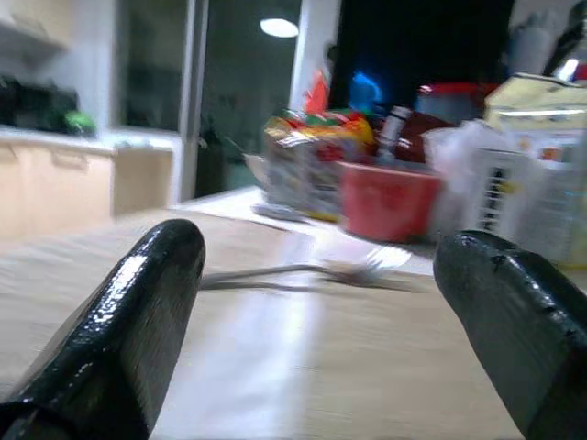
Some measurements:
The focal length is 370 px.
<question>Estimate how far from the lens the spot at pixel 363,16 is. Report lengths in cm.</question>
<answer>79.9 centimetres</answer>
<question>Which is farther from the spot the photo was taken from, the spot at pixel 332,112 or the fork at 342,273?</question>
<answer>the spot at pixel 332,112</answer>
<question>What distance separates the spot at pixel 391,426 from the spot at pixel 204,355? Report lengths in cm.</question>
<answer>8.5 centimetres</answer>
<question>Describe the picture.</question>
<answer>A blurry view between two black gripper fingers shows a fork on a light wooden table, with a red container, bags and packages behind it and pale cabinets to the left.</answer>
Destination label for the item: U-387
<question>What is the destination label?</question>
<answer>U-387</answer>
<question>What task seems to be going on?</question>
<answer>Picking up a fork</answer>
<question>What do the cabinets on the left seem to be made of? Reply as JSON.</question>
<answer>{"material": "wood"}</answer>
